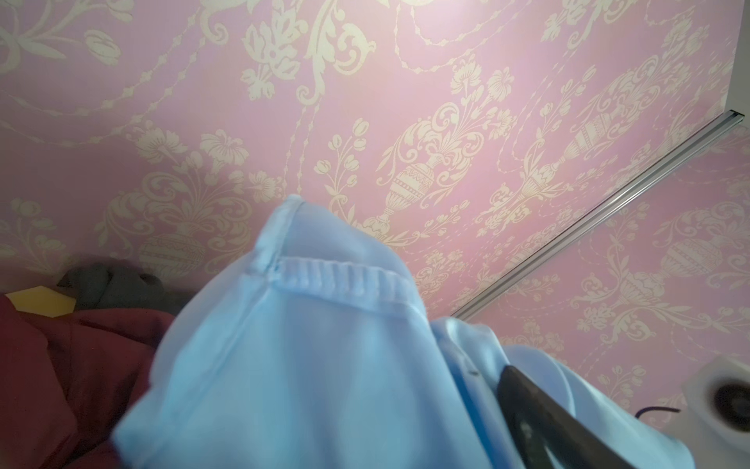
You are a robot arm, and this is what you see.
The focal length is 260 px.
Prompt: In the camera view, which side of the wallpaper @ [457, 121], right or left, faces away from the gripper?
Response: Right.

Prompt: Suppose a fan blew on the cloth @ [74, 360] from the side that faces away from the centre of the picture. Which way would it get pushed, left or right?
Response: Right.

